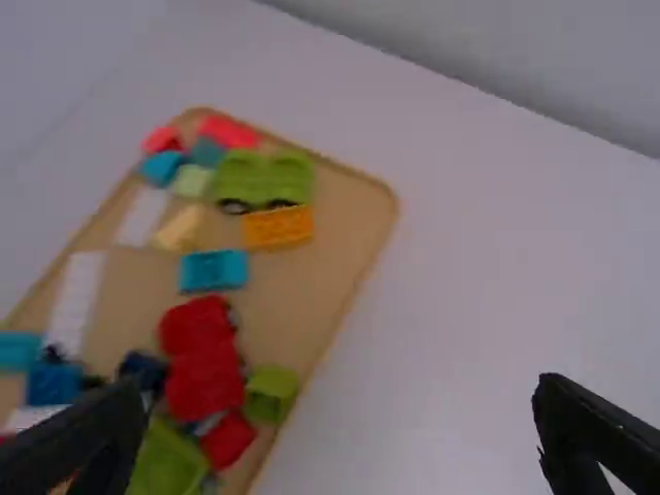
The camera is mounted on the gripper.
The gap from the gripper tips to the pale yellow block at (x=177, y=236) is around 11.9 inches.
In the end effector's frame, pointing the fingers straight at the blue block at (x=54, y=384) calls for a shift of 9.0 inches to the left and 6.5 inches down.
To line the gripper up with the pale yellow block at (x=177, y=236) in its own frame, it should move 5.7 inches to the left and 2.9 inches down.
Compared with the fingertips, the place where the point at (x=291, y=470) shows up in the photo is lower.
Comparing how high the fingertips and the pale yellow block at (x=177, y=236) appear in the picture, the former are lower.
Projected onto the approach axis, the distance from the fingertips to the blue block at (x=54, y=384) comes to 6.7 inches.
